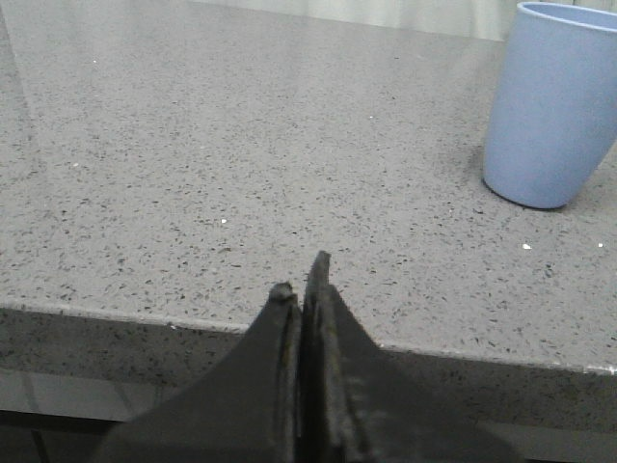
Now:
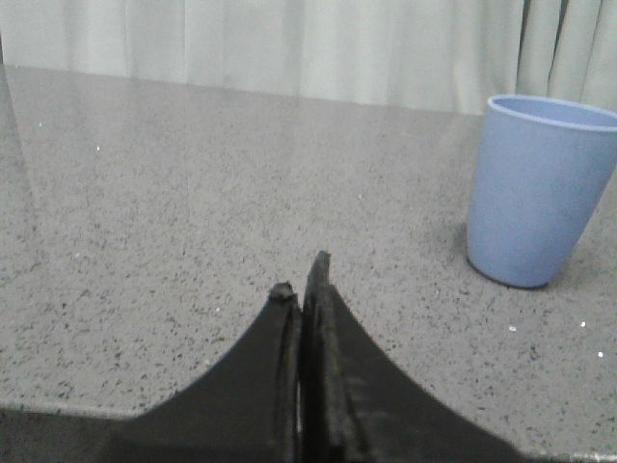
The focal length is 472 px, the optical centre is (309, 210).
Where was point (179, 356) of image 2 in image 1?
[185, 263]
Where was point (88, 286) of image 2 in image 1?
[88, 195]
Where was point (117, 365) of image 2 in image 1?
[120, 270]
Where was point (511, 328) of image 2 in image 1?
[526, 246]
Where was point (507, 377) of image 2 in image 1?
[521, 292]
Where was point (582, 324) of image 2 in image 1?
[600, 245]
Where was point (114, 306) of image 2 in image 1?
[115, 214]
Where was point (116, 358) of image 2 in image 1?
[119, 263]
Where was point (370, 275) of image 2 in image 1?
[381, 193]
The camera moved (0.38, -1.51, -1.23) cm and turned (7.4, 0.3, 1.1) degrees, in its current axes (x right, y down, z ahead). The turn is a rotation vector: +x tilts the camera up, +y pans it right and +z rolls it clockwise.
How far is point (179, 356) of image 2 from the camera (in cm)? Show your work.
Match in image 1: (185, 263)
Lens distortion: small
Without the rotation = (185, 263) rotated by (-7.4, -0.3, -1.1) degrees = (181, 329)
Parallax in y = 329 - 356 = -27 px
Pixels from centre = 329 - 210 = 119 px
Depth = (focal length * move down - pixels from centre * move ahead) / parallax = (472 * (-1.51) - 119 * (-1.23)) / (-27) = (-712.72 - (-146.37)) / (-27) = -566.35 / (-27) = 21.0 cm
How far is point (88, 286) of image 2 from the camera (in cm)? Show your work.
Match in image 1: (88, 195)
Lens distortion: small
Without the rotation = (88, 195) rotated by (-7.4, -0.3, -1.1) degrees = (84, 260)
Parallax in y = 260 - 286 = -26 px
Pixels from centre = 260 - 210 = 50 px
Depth = (focal length * move down - pixels from centre * move ahead) / parallax = (472 * (-1.51) - 50 * (-1.23)) / (-26) = (-712.72 - (-61.5)) / (-26) = -651.22 / (-26) = 25.0 cm
